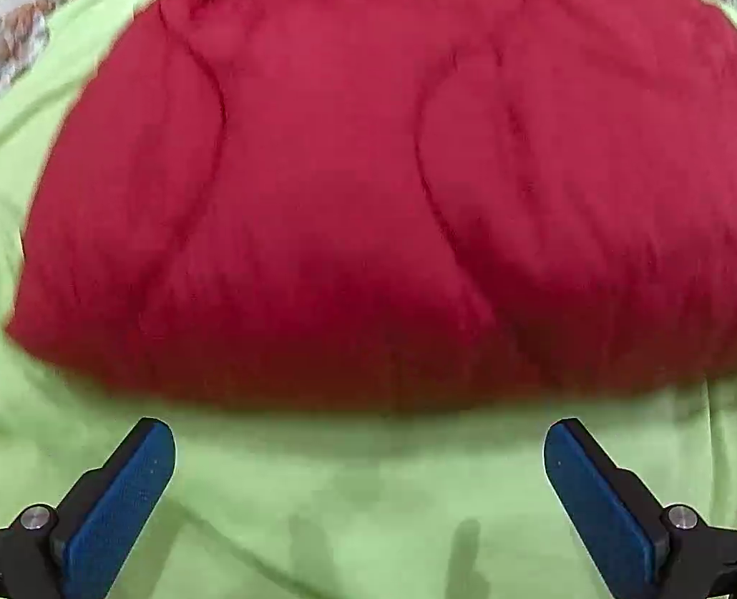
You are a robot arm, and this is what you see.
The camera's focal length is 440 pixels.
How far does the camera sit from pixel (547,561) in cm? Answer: Around 14.2 cm
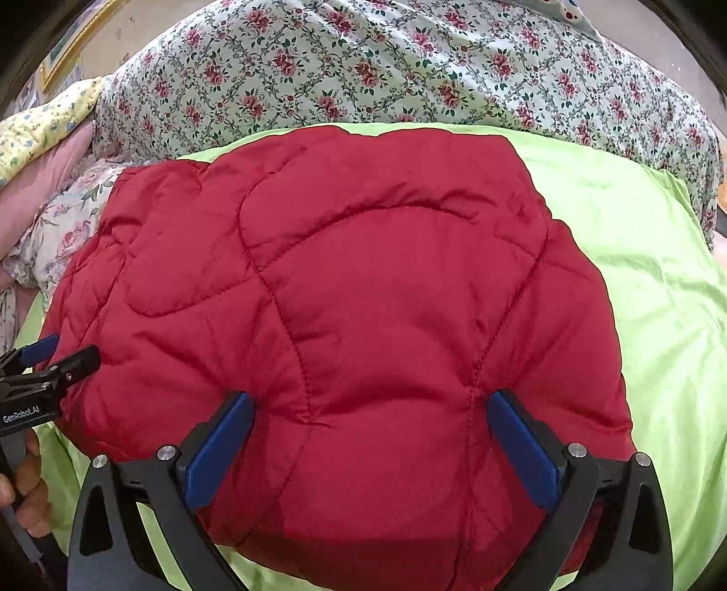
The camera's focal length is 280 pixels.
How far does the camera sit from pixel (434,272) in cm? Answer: Around 10.8 cm
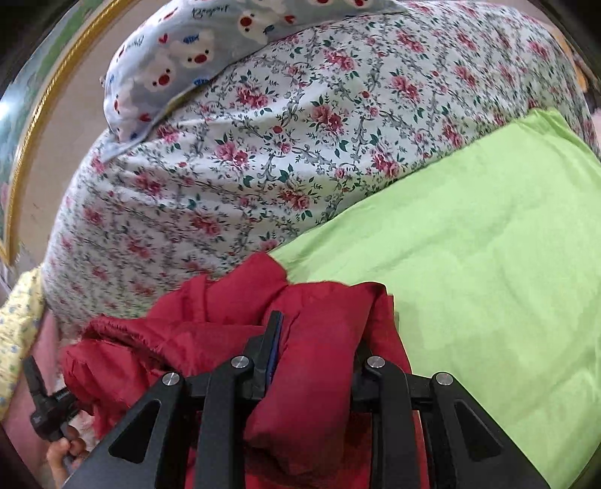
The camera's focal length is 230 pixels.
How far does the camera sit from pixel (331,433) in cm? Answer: Around 6.2 cm
